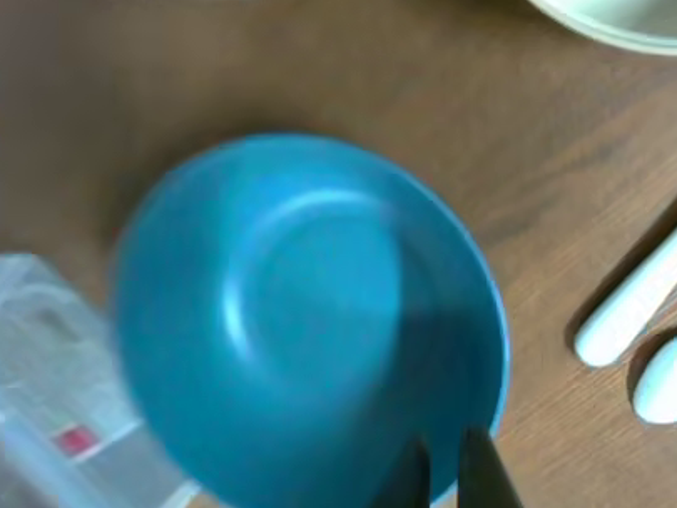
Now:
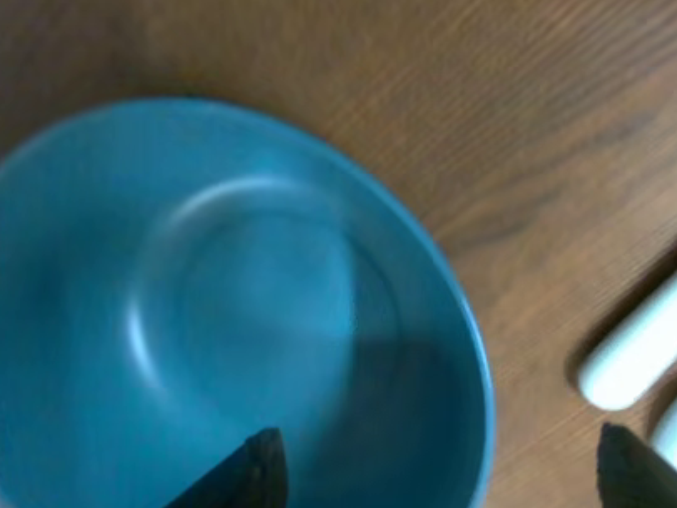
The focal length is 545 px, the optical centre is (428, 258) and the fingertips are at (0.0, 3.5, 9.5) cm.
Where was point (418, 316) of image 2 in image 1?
[451, 295]
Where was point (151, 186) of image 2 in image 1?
[253, 203]
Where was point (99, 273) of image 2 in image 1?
[208, 266]
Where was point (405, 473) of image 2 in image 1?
[439, 422]
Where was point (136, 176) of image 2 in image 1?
[242, 191]
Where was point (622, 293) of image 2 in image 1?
[605, 276]
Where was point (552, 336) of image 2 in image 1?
[554, 311]
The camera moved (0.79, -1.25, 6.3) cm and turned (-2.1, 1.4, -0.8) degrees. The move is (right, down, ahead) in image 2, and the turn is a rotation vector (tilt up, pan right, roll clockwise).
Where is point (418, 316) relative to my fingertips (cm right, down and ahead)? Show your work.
Match in image 1: (451, 295)
Lens distortion: small
With the camera's turn undone = (451, 295) rotated by (2.1, -1.4, 0.8) degrees = (437, 275)
Shift in y = 275 - 316 = -41 px
Pixels from centre = 275 - 258 = 17 px
Depth = (focal length * move down - pixels from centre * move ahead) / shift = (545 * (-1.25) - 17 * 6.3) / (-41) = (-681.25 - 107.1) / (-41) = -788.35 / (-41) = 19.2 cm
Right of the camera = (x - centre x) * depth / focal length = (418 - 428) * 19.2 / 545 = -0.4 cm
Down from the camera = (y - centre y) * depth / focal length = (316 - 258) * 19.2 / 545 = 2.0 cm
From the fingertips = (right, down, depth) - fingertips = (-0.4, 2.0, 19.2) - (0.0, 3.5, 9.5) = (-0.4, -1.5, 9.7) cm
Would the fingertips close on that exact spot? no
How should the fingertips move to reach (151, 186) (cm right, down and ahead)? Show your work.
Match in image 1: (253, 203)
Lens distortion: small
With the camera's turn undone = (253, 203) rotated by (2.1, -1.4, 0.8) degrees = (238, 180)
Shift in x = 238 - 151 = 87 px
Pixels from centre = 238 - 428 = -190 px
Depth = (focal length * move right - pixels from centre * move ahead) / shift = (545 * 0.79 - (-190) * 6.3) / 87 = (430.55 - (-1197)) / 87 = 1627.55 / 87 = 18.7 cm
Right of the camera = (x - centre x) * depth / focal length = (151 - 428) * 18.7 / 545 = -9.5 cm
Down from the camera = (y - centre y) * depth / focal length = (186 - 258) * 18.7 / 545 = -2.5 cm
From the fingertips = (right, down, depth) - fingertips = (-9.5, -2.5, 18.7) - (0.0, 3.5, 9.5) = (-9.5, -6.0, 9.2) cm
Would the fingertips close on that exact spot? no
